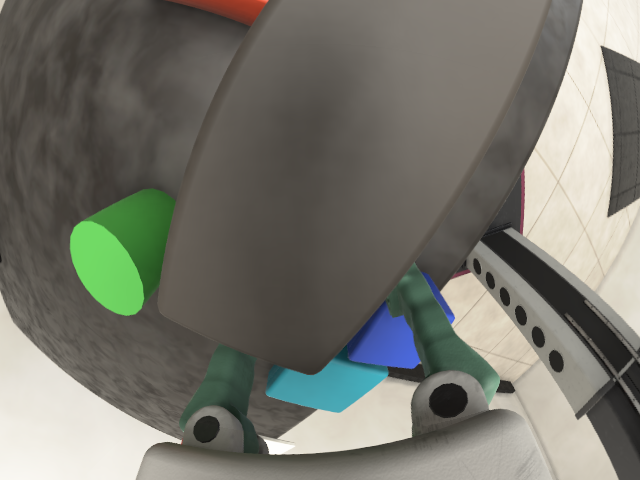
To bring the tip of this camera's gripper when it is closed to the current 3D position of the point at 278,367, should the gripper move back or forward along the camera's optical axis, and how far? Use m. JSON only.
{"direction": "forward", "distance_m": 0.056}

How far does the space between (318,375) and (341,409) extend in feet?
0.221

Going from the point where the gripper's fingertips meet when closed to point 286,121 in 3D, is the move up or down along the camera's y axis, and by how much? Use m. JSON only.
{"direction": "up", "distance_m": 0.032}

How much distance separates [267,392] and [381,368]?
0.101 meters

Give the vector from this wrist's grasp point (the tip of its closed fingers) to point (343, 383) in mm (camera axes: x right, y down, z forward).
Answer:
(17, 99, 45)

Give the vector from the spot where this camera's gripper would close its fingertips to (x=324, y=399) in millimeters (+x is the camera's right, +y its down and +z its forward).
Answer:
(2, 125, 56)

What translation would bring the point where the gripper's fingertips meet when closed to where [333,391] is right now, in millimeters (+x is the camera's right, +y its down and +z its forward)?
(10, 111, 50)

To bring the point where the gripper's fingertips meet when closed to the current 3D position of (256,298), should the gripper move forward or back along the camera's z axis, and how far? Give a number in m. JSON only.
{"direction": "back", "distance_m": 0.094}

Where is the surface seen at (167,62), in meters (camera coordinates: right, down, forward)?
(-0.094, -0.109, 0.106)

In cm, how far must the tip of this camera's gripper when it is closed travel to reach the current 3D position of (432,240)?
8.0

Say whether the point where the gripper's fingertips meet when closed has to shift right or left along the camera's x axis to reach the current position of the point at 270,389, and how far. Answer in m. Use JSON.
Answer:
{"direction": "left", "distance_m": 0.044}

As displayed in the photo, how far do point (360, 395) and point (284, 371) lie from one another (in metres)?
0.074

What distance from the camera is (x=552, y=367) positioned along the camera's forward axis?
0.321 meters

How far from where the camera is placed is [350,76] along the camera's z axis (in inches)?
1.05

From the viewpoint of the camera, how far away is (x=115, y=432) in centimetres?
39.8

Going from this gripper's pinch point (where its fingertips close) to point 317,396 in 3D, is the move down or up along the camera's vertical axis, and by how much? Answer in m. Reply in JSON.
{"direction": "down", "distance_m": 0.119}

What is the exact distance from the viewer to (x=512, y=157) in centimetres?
13.2

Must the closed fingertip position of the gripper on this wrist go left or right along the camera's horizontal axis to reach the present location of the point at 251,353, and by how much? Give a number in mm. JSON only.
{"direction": "left", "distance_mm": 16}

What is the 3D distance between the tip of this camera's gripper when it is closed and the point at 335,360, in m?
0.079

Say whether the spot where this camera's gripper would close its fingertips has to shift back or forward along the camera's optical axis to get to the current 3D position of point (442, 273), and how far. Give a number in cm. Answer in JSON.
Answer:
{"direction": "forward", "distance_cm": 3.5}
